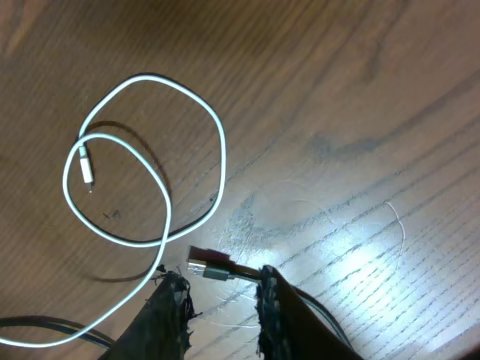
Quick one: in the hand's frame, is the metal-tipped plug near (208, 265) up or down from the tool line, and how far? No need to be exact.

Down: 8 cm.

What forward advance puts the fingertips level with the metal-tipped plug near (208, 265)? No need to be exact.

Approximately 11 cm.

